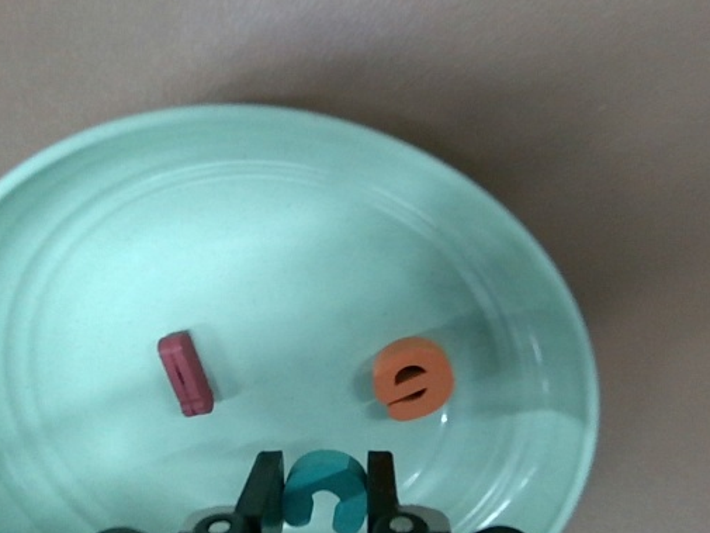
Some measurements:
estimated 3D distance, the surface at (x=464, y=466) to the green plate @ (x=253, y=242): 102 millimetres
sensor-to-surface at (x=504, y=224) distance: 134 millimetres
the surface at (x=293, y=315) depth (from camera): 165 millimetres
the surface at (x=565, y=469) observed depth: 166 millimetres
farther item, the surface at (x=650, y=301) vs the surface at (x=362, y=24): the surface at (x=650, y=301)
measured distance the surface at (x=362, y=24) to the surface at (x=293, y=315): 84 millimetres
lens-to-green plate @ (x=253, y=242) distance: 156 millimetres
nearer item, the surface at (x=97, y=6) vs the surface at (x=464, y=466): the surface at (x=97, y=6)
